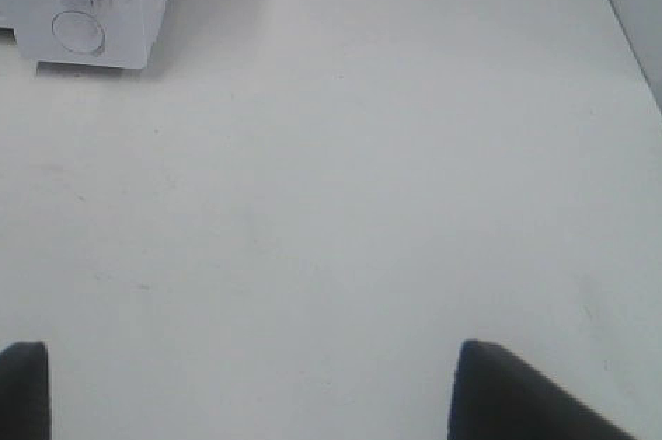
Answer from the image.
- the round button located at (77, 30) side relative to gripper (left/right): Left
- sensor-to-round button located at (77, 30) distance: 0.492 m
